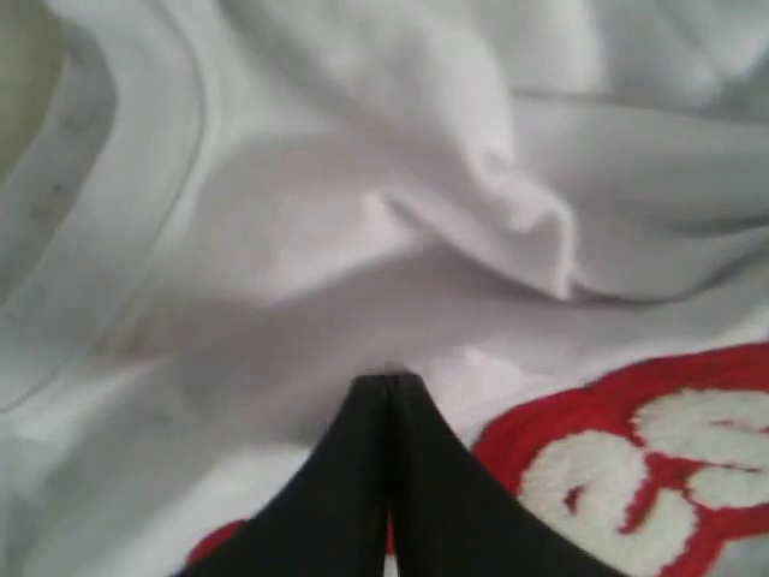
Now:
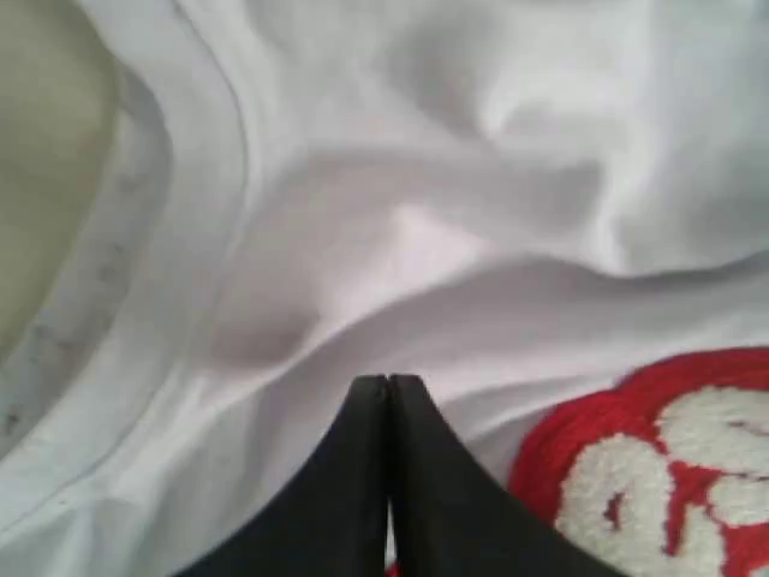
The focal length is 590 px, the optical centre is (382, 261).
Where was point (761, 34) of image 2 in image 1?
out of view
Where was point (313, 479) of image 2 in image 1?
on the gripper
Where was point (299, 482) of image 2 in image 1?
on the gripper
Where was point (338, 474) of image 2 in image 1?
on the gripper
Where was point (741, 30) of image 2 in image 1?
out of view
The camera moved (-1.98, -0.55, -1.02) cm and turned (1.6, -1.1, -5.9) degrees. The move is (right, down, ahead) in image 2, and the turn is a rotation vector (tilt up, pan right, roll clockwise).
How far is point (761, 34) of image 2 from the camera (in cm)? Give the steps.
Same point in image 1: out of view, so can't triangulate
Depth by eye ≈ 12.8 cm
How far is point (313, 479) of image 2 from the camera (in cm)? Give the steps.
Same point in image 1: it moves with the camera, so can't triangulate
Depth by eye ≈ 7.9 cm
